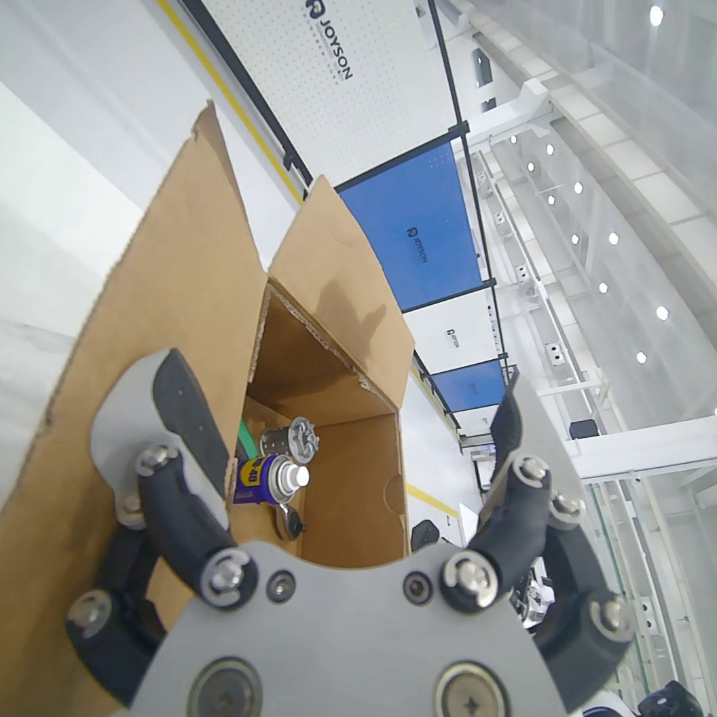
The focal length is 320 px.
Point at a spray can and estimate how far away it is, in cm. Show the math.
Position in the image: (269, 479)
Edge pixels: (270, 504), (272, 455)
Size in the image = sqrt((272 - 270)**2 + (504 - 455)**2) = 49 px
Physical size ~ 4.1 cm
Distance = focal length * physical size / size in the image = 320 * 4.1 / 49 = 26.8 cm
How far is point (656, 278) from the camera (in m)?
4.660
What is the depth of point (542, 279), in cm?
624.6
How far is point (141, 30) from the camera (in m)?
1.243
